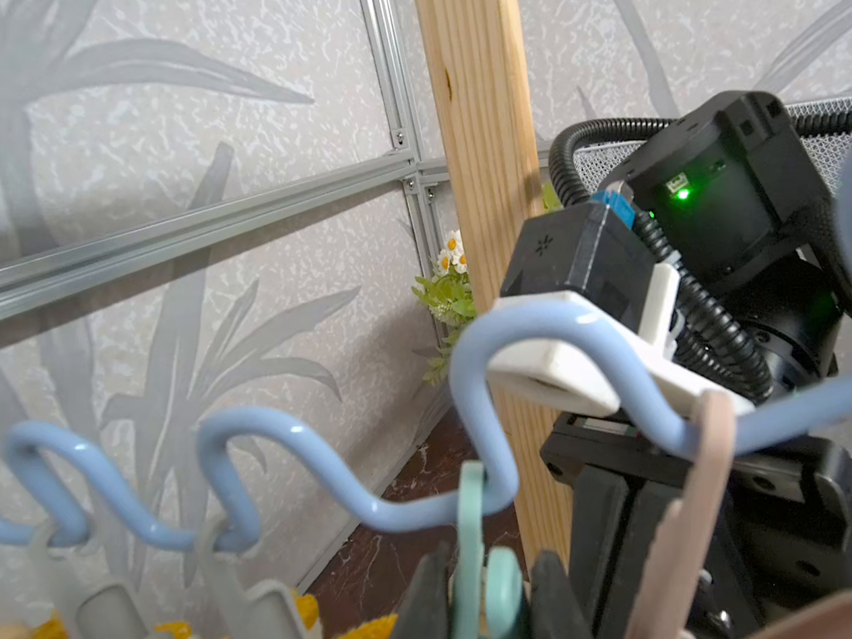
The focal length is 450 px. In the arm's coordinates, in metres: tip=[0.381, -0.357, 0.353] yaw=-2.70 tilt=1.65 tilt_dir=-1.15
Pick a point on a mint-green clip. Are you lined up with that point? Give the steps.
Mint-green clip: at (469, 548)
Where the gripper would land if lowered vertically: (494, 576)
Offset right in the image ≈ -0.002 m
Offset up in the image ≈ -0.010 m (as if seen from straight overhead; perspective puts the point's pixel above the landing spot)
Image right, in the arm's axes = (cos(yaw), sin(yaw)) = (cos(-2.70), sin(-2.70)) = (-0.904, -0.427)
Image up, in the arm's axes = (-sin(yaw), cos(yaw)) = (0.427, -0.904)
Move = offset right × image right + offset up × image up = -0.002 × (-0.904, -0.427) + (-0.010) × (0.427, -0.904) = (-0.002, 0.010) m
Goal = tip + move = (0.381, -0.357) + (-0.002, 0.010) = (0.379, -0.347) m
Length of the move = √((-0.002)² + 0.010²) = 0.010 m
Lined up (within 0.02 m)? 0.010 < 0.02, so yes
